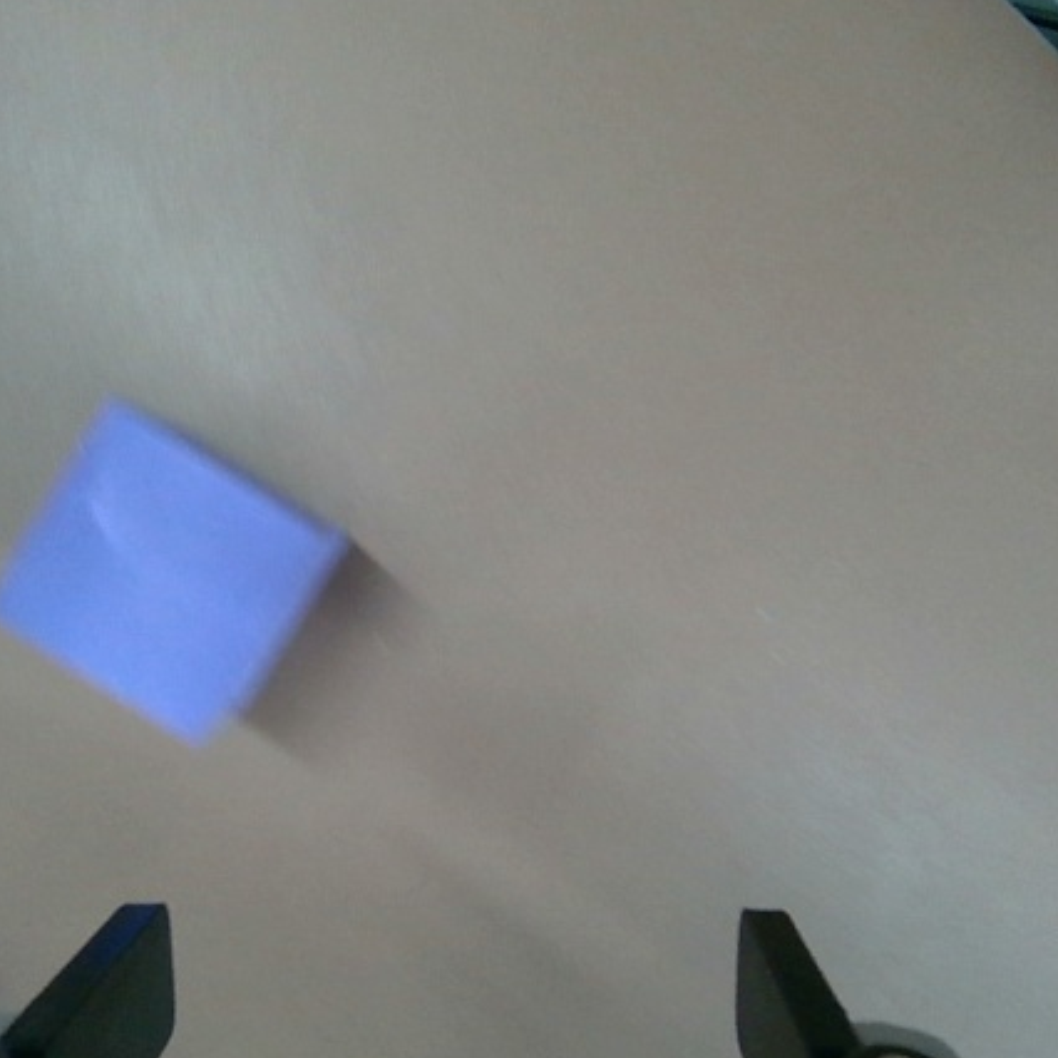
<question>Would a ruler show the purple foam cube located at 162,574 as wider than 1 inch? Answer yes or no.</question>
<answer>Yes.</answer>
